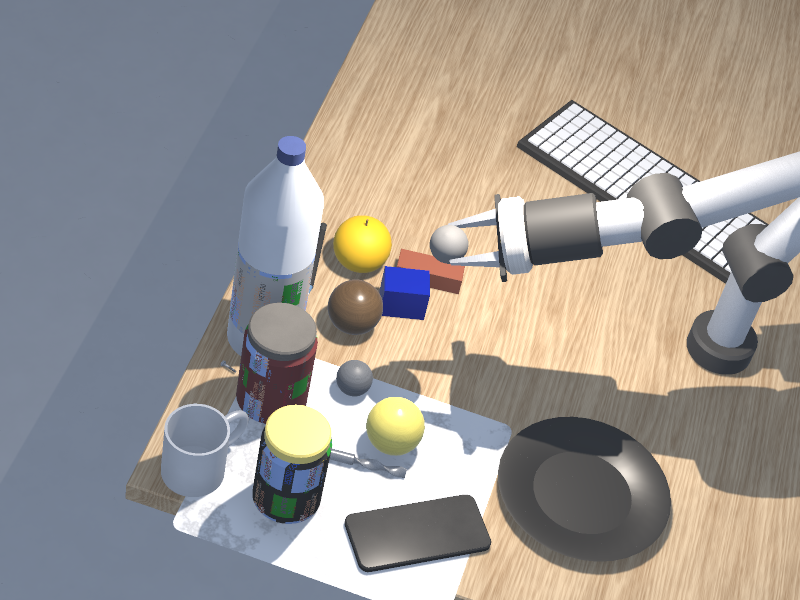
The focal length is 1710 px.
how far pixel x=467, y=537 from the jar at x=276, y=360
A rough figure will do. I get 1 foot.
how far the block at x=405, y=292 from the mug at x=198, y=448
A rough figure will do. I get 1 foot.
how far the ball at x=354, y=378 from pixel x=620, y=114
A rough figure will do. I get 2 feet.
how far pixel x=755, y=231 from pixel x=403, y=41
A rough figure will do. I get 2 feet.
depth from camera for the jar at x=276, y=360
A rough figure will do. That's 6 feet.
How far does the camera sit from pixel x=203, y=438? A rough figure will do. 6 feet or so.
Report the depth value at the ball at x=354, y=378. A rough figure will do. Depth: 6 feet.
